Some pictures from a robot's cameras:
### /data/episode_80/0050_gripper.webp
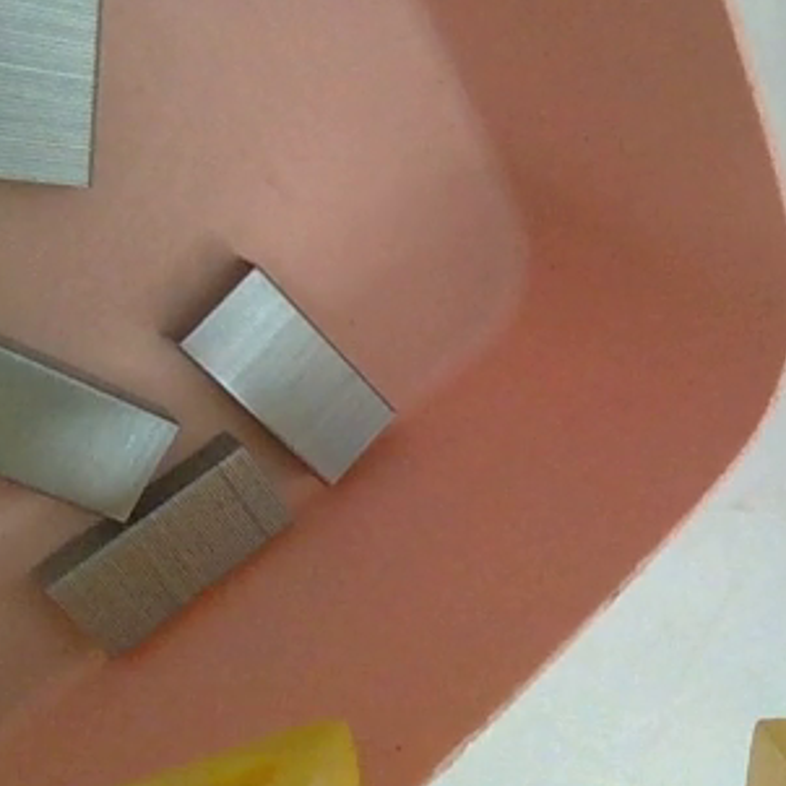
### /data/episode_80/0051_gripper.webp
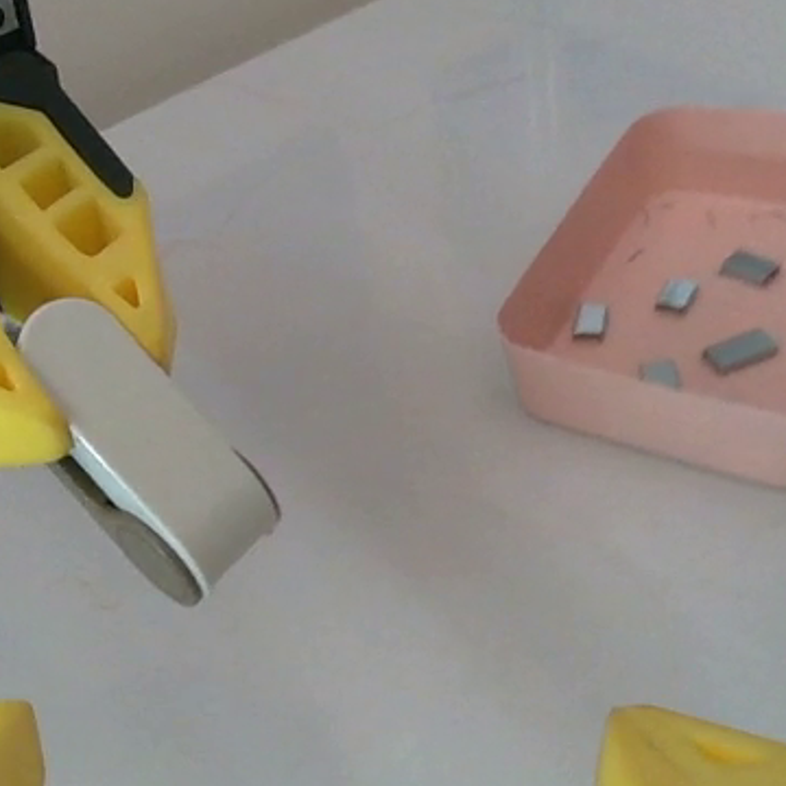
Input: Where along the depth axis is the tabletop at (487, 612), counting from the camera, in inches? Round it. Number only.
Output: 12
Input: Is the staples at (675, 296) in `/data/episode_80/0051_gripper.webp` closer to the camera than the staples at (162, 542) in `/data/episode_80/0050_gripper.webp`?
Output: no
